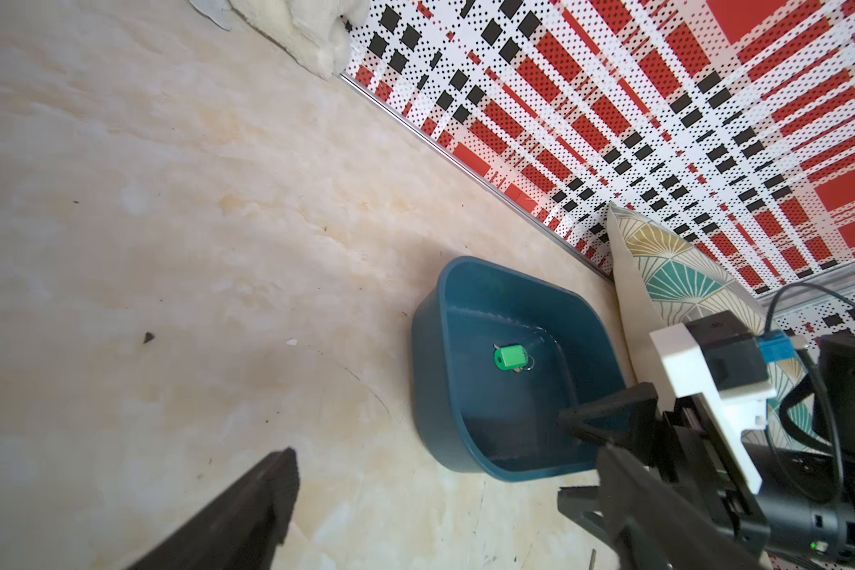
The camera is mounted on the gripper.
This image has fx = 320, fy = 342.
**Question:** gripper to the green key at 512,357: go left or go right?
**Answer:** Right, no doubt.

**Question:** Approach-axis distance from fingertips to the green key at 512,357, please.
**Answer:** About 214 millimetres, forward only.

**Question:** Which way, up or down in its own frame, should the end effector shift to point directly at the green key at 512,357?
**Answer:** Go down.

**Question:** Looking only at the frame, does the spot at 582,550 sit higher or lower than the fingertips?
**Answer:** In the frame, the spot at 582,550 appears lower than the fingertips.

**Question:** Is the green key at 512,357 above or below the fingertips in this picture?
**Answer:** The green key at 512,357 appears above the fingertips in the picture.

